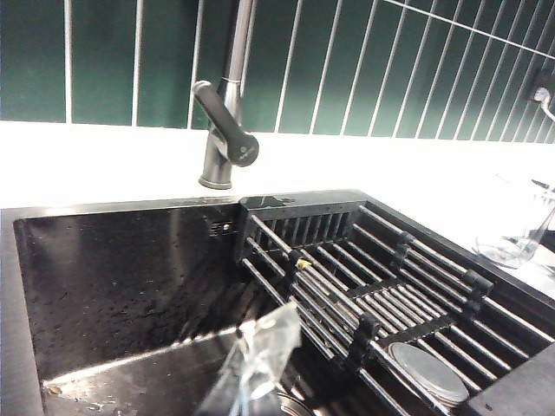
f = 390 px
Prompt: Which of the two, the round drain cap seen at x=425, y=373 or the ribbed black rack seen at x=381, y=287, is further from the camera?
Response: the ribbed black rack

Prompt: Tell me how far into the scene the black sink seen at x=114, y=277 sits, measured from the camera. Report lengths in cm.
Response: 44.0 cm

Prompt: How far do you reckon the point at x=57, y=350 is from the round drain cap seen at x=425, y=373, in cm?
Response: 38.6 cm

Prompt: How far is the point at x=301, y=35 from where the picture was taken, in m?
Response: 0.610 m

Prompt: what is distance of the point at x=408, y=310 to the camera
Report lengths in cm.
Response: 47.6 cm

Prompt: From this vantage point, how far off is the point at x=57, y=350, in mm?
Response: 438 mm

